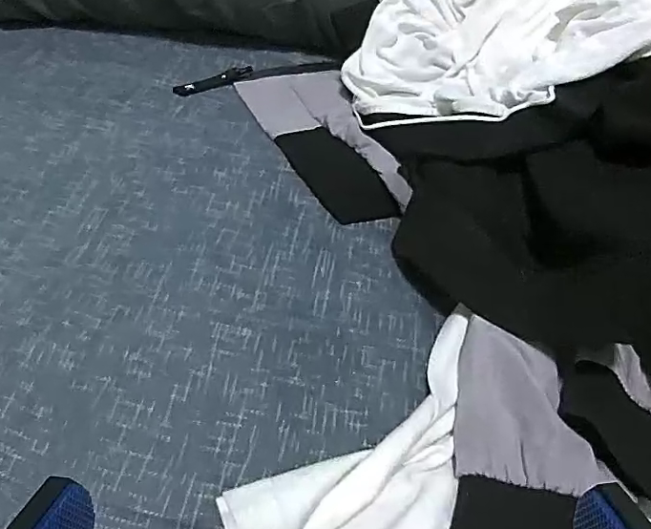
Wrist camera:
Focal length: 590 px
Operator: Estimate the true distance between the surface at (x=369, y=244) and the surface at (x=290, y=372). (in inches)
Robot: about 4.4 in
Operator: Tell me the distance between the camera and the surface at (x=231, y=283). (in inches)
Robot: about 12.4 in
Operator: Tell me how much more distant the surface at (x=499, y=64) is than the surface at (x=144, y=388). (in inches)
Robot: about 4.8 in
Operator: Measure the surface at (x=144, y=388) to the surface at (x=231, y=283), straight line. (in inches)
Robot: about 3.1 in
Operator: How far is the surface at (x=290, y=372) from me, looking through this camera? (in inches)
Robot: about 11.3 in
Operator: I'd like to know the distance between the surface at (x=499, y=64) and the surface at (x=511, y=478). (in inches)
Robot: about 10.8 in
Operator: What's the distance from my viewpoint to the surface at (x=369, y=244)? (in inches)
Robot: about 14.3 in
